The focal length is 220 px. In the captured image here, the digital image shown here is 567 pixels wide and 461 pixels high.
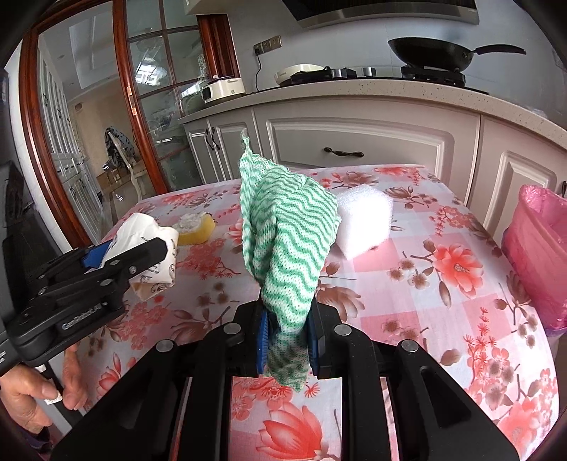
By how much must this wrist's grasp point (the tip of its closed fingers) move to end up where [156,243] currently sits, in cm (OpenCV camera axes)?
(-9.9, -2.9, 1.6)

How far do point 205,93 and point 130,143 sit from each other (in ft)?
5.670

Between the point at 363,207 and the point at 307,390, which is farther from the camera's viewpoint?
the point at 363,207

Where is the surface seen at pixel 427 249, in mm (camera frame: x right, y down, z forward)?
(177, 19, 230)

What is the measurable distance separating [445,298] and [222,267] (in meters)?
0.266

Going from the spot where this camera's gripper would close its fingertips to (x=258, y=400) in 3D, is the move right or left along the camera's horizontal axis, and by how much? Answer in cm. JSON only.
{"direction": "left", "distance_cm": 2.3}

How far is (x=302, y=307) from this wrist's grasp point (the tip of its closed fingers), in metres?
0.041

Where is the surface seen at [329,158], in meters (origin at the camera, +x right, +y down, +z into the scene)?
(0.136, -0.233, 0.634)

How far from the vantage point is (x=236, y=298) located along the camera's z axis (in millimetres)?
227

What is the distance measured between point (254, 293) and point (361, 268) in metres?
0.121

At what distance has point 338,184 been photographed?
0.401 meters

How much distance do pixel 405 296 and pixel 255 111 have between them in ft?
2.560

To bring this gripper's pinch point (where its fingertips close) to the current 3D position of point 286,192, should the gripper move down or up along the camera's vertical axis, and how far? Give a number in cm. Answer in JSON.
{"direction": "up", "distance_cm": 5.7}

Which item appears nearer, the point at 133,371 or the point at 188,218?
the point at 133,371

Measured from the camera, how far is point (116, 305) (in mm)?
87

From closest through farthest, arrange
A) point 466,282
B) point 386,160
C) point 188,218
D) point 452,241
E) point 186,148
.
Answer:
1. point 466,282
2. point 452,241
3. point 188,218
4. point 386,160
5. point 186,148

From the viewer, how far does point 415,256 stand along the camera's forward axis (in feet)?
0.743

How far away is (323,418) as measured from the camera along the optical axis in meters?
0.118

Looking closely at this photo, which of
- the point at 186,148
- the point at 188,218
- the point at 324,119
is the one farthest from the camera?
the point at 186,148

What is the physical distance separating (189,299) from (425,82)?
566 millimetres

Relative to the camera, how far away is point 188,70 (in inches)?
46.58

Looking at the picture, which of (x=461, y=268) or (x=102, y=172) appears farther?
(x=102, y=172)

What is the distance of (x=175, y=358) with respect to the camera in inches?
2.32

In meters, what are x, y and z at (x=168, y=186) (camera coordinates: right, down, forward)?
(-0.872, -0.359, 1.448)

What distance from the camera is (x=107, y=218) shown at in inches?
91.15

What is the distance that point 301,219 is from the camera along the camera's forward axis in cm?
9.8

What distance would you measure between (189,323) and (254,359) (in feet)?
0.591
